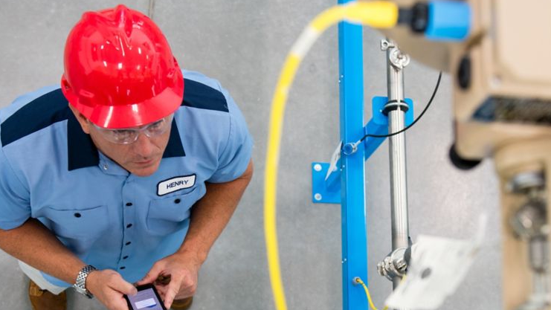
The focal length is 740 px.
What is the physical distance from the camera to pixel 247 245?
2.26 meters

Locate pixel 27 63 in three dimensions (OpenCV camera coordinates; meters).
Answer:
(-0.76, -0.28, 2.33)

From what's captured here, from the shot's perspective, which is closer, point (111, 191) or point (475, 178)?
point (111, 191)

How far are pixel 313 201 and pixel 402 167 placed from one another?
526mm

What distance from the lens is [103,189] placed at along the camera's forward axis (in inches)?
63.7

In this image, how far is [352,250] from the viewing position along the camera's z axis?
1927 millimetres

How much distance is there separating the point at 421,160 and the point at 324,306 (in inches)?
22.6

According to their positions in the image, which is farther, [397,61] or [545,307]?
[397,61]

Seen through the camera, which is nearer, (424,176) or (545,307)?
(545,307)

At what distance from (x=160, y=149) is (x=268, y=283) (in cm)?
84

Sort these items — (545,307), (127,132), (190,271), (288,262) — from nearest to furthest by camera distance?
(545,307) → (127,132) → (190,271) → (288,262)

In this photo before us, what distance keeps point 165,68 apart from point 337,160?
2.48 feet

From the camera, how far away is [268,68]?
2422 mm

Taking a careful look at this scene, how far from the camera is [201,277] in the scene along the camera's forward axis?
7.27 ft

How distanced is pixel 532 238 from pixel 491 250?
172cm

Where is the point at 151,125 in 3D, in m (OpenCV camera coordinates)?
(-0.24, -0.06, 1.45)

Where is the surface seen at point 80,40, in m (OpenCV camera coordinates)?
(-0.36, -0.21, 1.39)

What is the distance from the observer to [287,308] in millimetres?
2253

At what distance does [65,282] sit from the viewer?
6.10 ft

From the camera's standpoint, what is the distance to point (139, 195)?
166 centimetres

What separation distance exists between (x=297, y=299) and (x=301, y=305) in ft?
0.07

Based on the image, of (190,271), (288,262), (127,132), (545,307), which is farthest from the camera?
(288,262)

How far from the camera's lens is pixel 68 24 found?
2.38 meters
